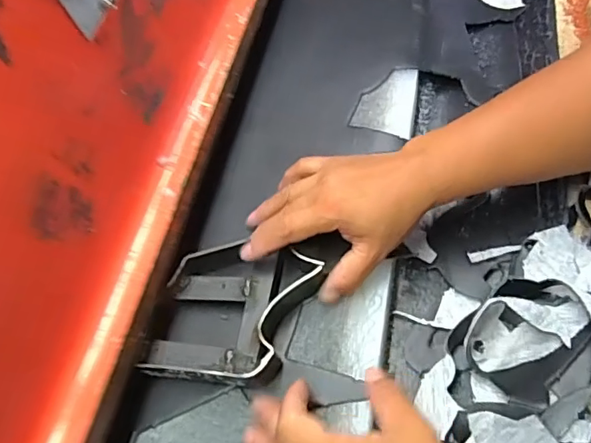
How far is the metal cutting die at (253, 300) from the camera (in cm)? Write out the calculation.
Endpoints: (136, 366), (345, 242)
Physical span ≈ 18.7 cm
Span in pixels = √((345 - 136)² + (366 - 242)²) = 243 px
Focal length ≈ 520 px
Distance = focal length · physical span / span in pixels = 520 · 18.7 / 243 = 40.0 cm
